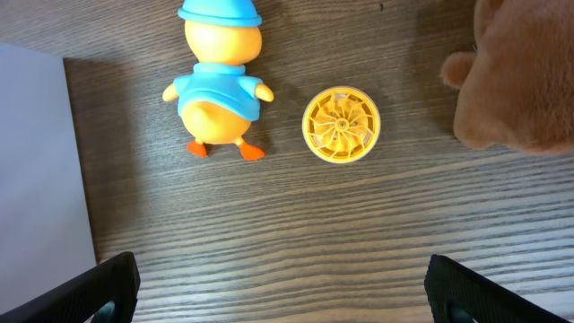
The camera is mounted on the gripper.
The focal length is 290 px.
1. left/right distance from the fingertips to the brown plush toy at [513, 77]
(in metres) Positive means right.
0.116
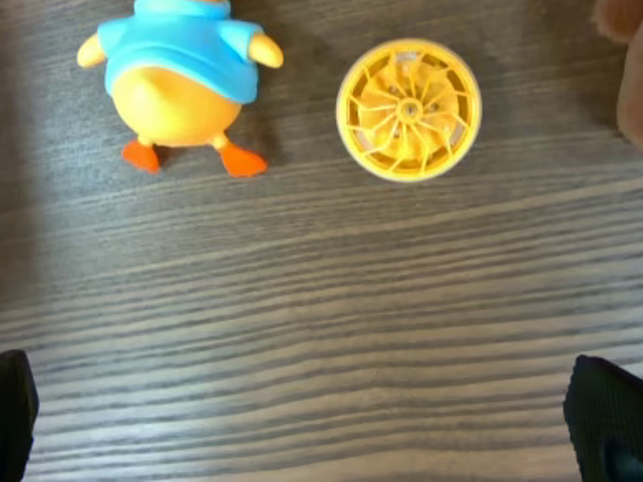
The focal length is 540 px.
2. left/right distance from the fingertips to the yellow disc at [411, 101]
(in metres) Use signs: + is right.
0.037
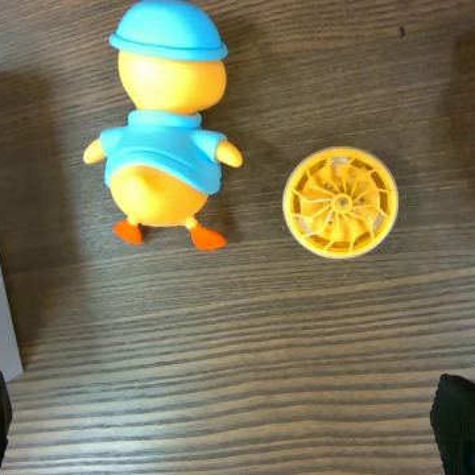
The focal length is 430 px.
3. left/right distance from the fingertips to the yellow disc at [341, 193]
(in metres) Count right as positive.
0.052
